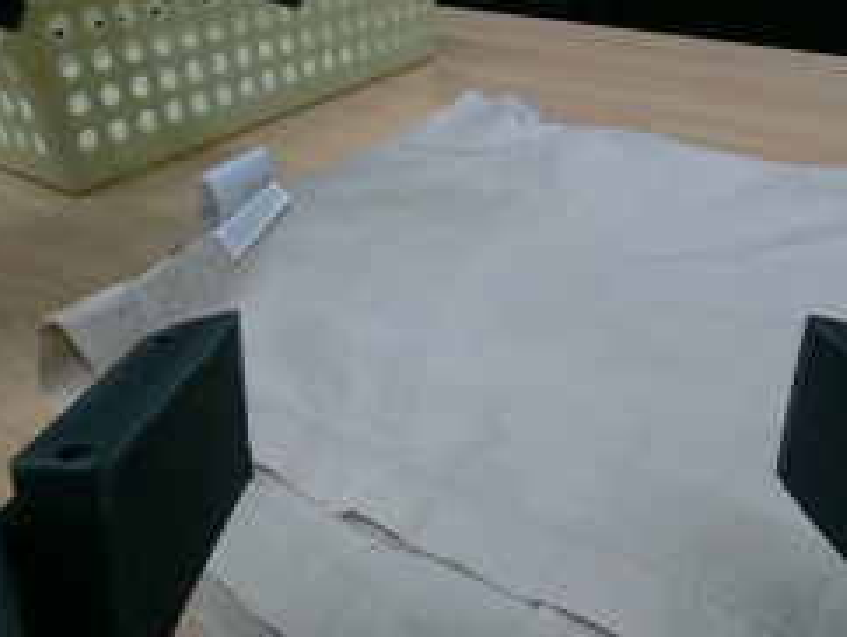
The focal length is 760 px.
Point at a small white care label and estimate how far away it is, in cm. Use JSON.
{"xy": [253, 197], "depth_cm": 21.8}
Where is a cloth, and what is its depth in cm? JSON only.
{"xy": [530, 558], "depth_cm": 13.4}
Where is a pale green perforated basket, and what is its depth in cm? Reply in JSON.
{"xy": [148, 61], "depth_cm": 33.1}
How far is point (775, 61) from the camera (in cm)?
48.3
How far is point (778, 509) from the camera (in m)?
0.137
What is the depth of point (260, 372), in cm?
18.1
